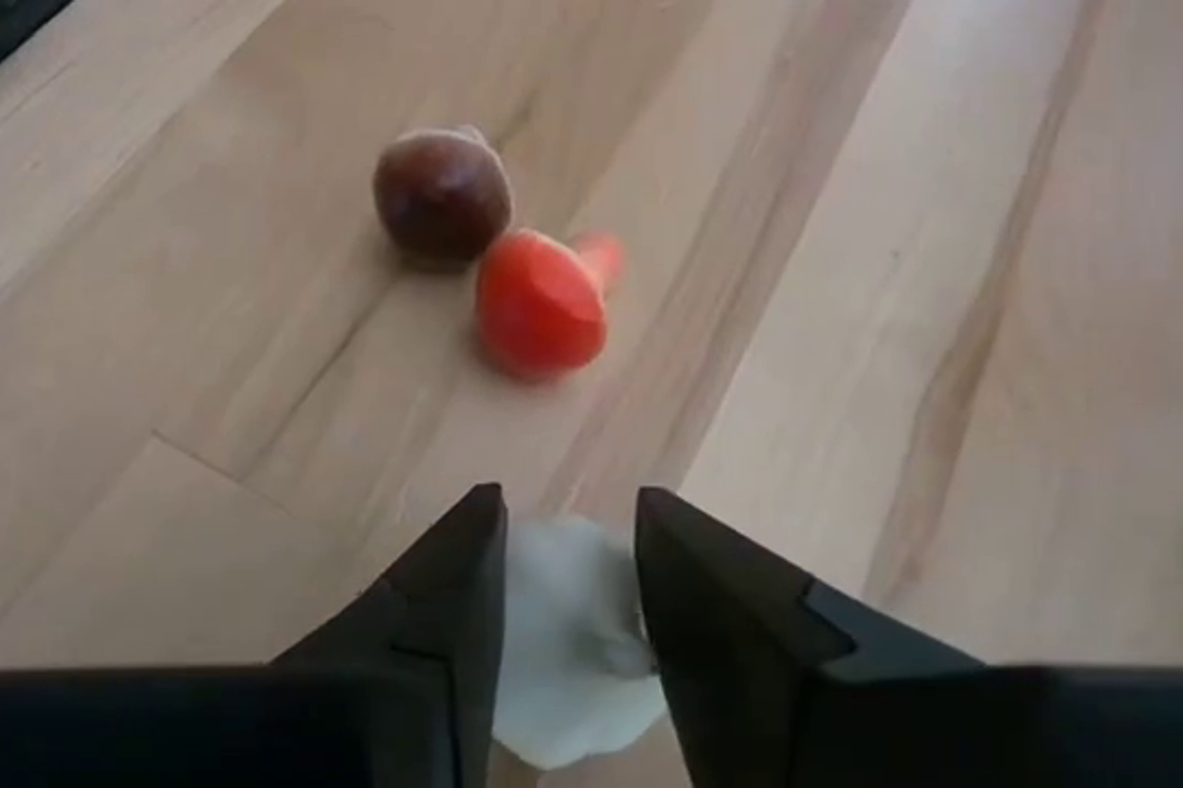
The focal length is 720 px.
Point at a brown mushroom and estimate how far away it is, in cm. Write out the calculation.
Position in the image: (443, 195)
Edge pixels: (375, 197), (511, 197)
Size in the image = 511 - 375 = 136 px
Physical size: about 2.6 cm
Distance from the camera = focal length * physical size / size in the image = 720 * 2.6 / 136 = 13.8 cm
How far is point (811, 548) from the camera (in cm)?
13.4
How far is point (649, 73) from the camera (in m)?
0.177
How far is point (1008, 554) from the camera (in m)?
0.136
